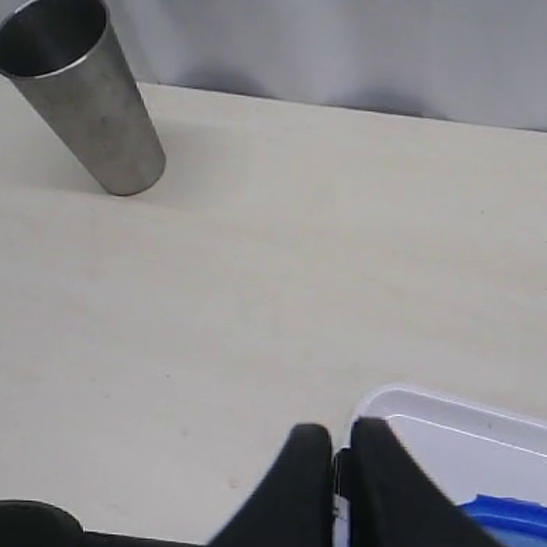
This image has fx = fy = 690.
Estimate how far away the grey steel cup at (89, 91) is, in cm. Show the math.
Real size ≈ 7.6 cm
Opposite edges: (50, 127), (125, 60)
Apparent size = sqrt((125 - 50)^2 + (127 - 60)^2) = 101 px
Distance = focal length * real size / apparent size = 690 * 7.6 / 101 = 51.9 cm
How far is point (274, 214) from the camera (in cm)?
56.5
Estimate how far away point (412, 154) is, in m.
0.57
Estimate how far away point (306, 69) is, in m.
0.59
